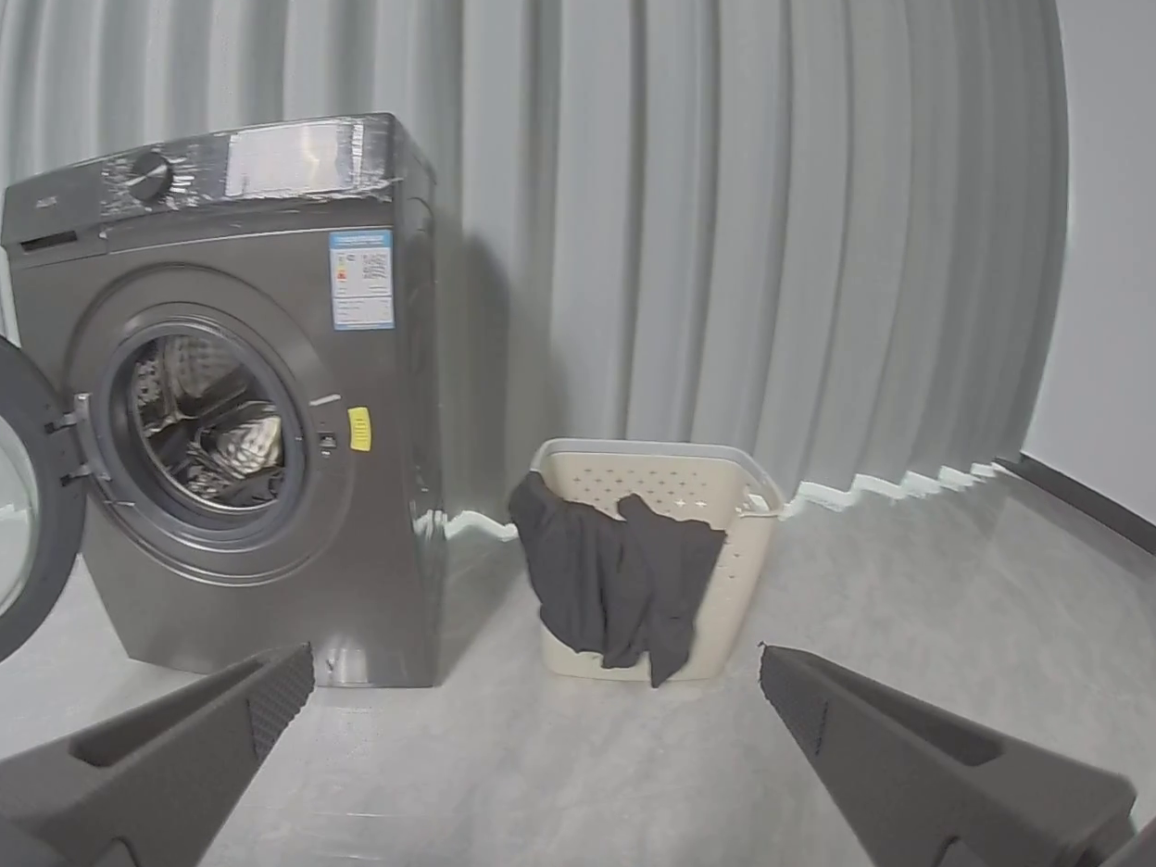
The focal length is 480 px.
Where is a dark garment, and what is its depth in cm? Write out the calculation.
Position in the image: (621, 585)
Opposite edges: (572, 647), (630, 496)
Apparent span = sqrt((630 - 572)^2 + (647 - 496)^2) = 162 px
Real span ≈ 23.2 cm
Depth = focal length * real span / apparent span = 480 * 23.2 / 162 = 68.7 cm
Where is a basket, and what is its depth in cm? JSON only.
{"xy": [720, 486], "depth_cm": 86.8}
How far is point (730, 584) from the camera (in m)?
0.675
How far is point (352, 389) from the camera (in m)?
0.554
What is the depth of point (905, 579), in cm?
95.6
